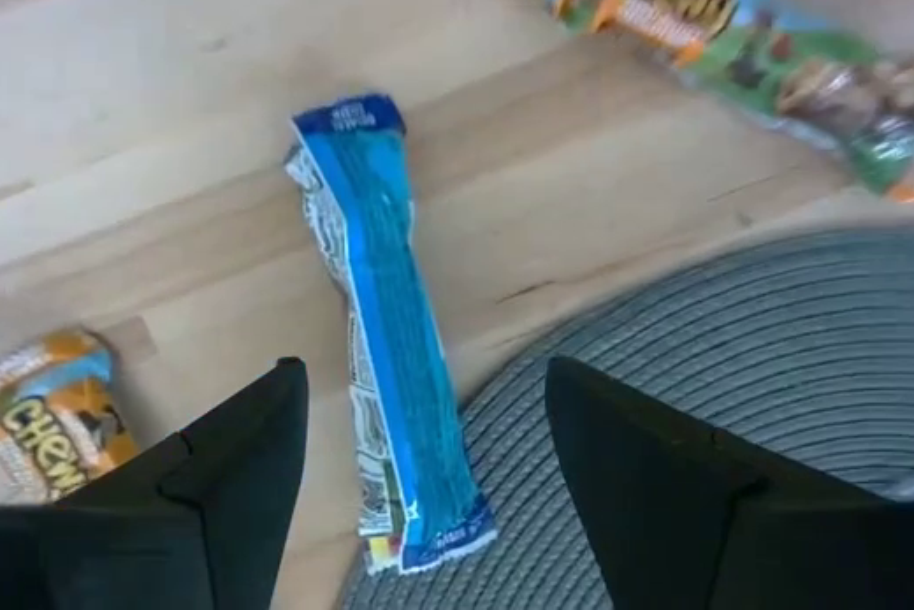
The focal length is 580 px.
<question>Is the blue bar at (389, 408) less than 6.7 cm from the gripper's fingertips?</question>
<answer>Yes.</answer>
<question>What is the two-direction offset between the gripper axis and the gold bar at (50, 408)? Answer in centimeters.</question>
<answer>Left 10 cm, down 3 cm.</answer>
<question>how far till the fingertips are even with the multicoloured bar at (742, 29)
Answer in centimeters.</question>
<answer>6 cm.</answer>
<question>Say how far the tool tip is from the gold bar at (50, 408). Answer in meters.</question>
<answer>0.11 m.</answer>
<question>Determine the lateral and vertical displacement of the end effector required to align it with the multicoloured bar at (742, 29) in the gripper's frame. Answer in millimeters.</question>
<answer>Right 81 mm, up 67 mm.</answer>
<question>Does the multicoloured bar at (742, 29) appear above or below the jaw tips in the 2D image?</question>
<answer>Above.</answer>
